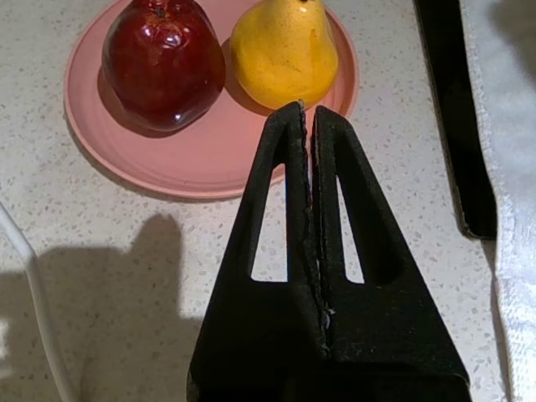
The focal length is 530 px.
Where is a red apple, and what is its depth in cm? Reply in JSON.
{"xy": [164, 70], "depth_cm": 30.0}
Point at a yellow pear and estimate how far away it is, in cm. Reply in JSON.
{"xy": [283, 45], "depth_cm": 31.4}
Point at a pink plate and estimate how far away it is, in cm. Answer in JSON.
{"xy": [193, 163], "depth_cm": 34.2}
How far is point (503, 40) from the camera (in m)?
0.406
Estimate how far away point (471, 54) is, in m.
0.398
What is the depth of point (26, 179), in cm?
34.4
